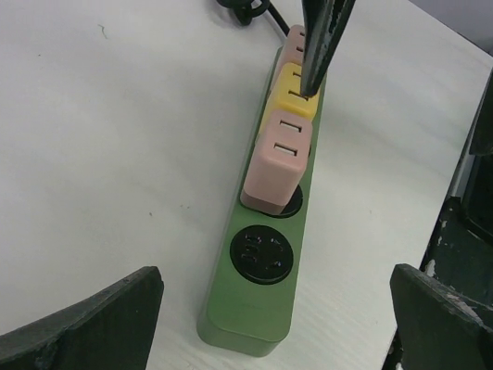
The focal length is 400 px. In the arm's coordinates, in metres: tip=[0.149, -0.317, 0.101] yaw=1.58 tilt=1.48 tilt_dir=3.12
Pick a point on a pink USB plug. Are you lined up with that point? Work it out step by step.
Pink USB plug: pixel (279, 158)
Going straight down, the gripper lands at: (238, 330)
Offset right in the picture ≈ 0.006 m
Offset up in the picture ≈ 0.073 m
Picture right, in the arm's axes = (cos(yaw), sin(yaw)) = (cos(1.58), sin(1.58)) = (-0.009, 1.000)
Picture up, in the arm's axes = (-sin(yaw), cos(yaw)) = (-1.000, -0.009)
Move = offset right × picture right + offset up × picture up = 0.006 × (-0.009, 1.000) + 0.073 × (-1.000, -0.009) = (-0.073, 0.005) m
Target = tip + move = (0.149, -0.317) + (-0.073, 0.005) = (0.076, -0.312) m
Length of the move = √((-0.073)² + 0.005²) = 0.073 m
Lined up (within 0.02 m)? 0.073 ≥ 0.02, so no
